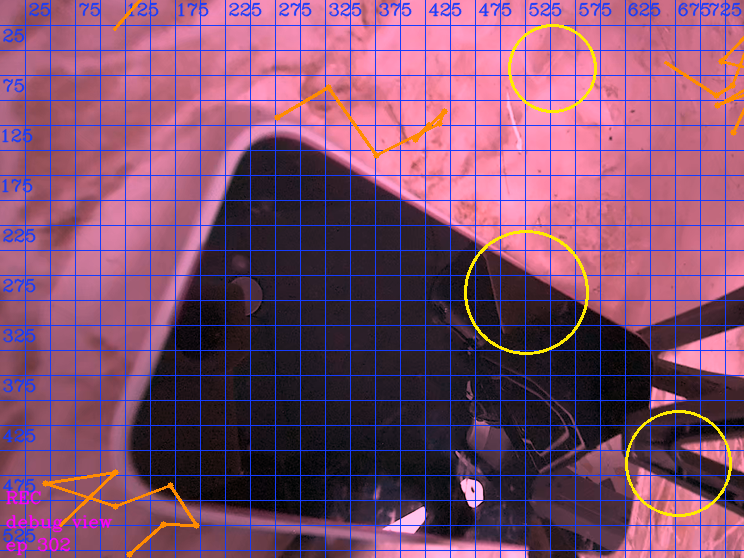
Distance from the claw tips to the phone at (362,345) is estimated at five centimetres.
